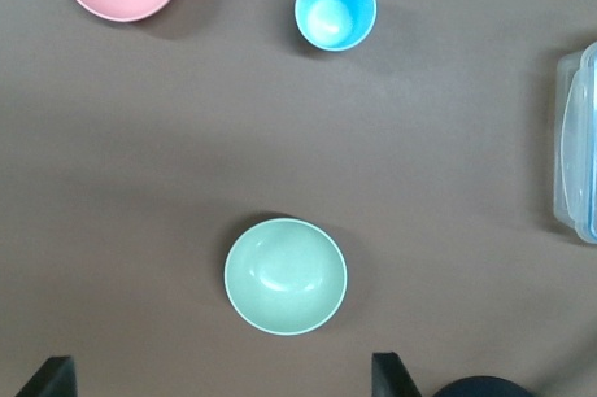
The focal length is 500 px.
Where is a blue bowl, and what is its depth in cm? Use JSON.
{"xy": [335, 0], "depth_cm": 54.5}
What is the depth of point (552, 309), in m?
0.587
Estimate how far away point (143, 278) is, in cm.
62.2
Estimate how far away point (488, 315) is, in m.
0.595
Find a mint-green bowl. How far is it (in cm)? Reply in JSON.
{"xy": [286, 273], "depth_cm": 59.6}
